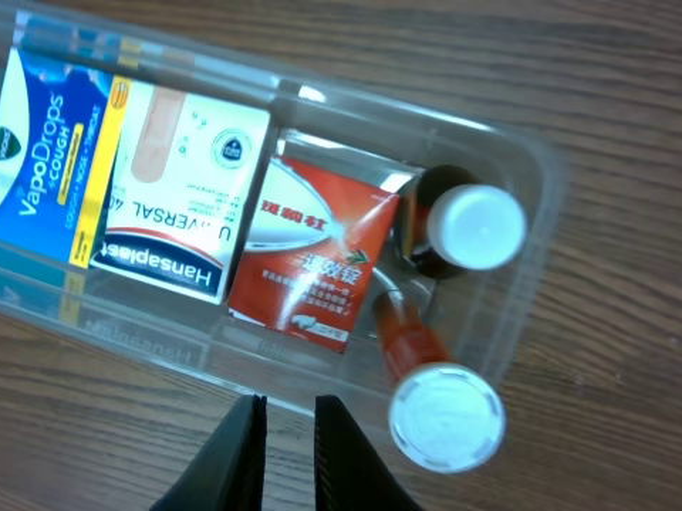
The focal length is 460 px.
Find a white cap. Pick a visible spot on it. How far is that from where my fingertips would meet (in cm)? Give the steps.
Where the fingertips would meet: at (280, 423), depth: about 9.5 cm
White cap: at (448, 423), depth: about 14.3 cm
Forward = object depth - fingertip depth = 14.3 - 9.5 = 4.8 cm
Right of the fingertips: about 5.2 cm
Down from the fingertips: about 1.8 cm
Straight-line distance = sqrt(forward^2 + right^2 + down^2) = sqrt(4.8^2 + 5.2^2 + 1.8^2) = 7.3 cm
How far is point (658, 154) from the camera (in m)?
0.25
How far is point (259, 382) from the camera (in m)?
0.30
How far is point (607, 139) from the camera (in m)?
0.25
